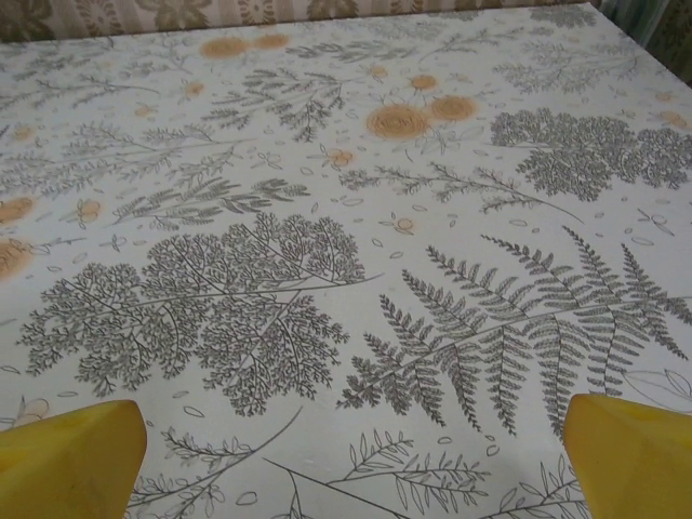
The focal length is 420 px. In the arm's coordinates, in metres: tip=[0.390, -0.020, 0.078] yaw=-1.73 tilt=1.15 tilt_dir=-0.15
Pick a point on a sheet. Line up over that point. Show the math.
Sheet: pixel (351, 248)
Spot straight below the gripper: (359, 490)
Offset right in the picture ≈ 0.000 m
Offset up in the picture ≈ 0.109 m
Picture right, in the arm's axes = (cos(yaw), sin(yaw)) = (cos(-1.73), sin(-1.73)) = (-0.159, -0.987)
Picture up, in the arm's axes = (-sin(yaw), cos(yaw)) = (0.987, -0.159)
Move = offset right × picture right + offset up × picture up = 0.000 × (-0.159, -0.987) + 0.109 × (0.987, -0.159) = (0.108, -0.017) m
Goal = tip + move = (0.390, -0.020) + (0.108, -0.017) = (0.498, -0.037) m
Distance to move = √(0.108² + (-0.017)²) = 0.109 m
Lined up to begin with (within 0.02 m)? 0.109 ≥ 0.02, so no
